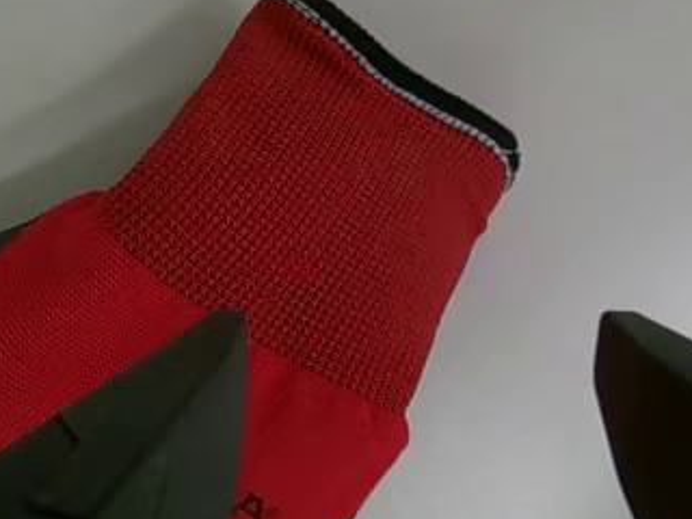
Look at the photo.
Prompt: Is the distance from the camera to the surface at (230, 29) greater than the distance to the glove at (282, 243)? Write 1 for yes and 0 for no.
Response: 1

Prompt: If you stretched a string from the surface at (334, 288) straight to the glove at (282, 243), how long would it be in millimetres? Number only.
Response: 15

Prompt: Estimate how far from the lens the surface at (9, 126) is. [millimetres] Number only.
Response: 192

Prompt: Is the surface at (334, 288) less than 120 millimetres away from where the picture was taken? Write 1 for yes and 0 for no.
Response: 0

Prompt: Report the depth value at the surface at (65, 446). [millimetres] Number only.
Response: 69

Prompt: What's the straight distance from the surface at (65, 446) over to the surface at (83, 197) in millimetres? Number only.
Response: 117

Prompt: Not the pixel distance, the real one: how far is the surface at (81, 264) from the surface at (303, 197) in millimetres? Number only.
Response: 48

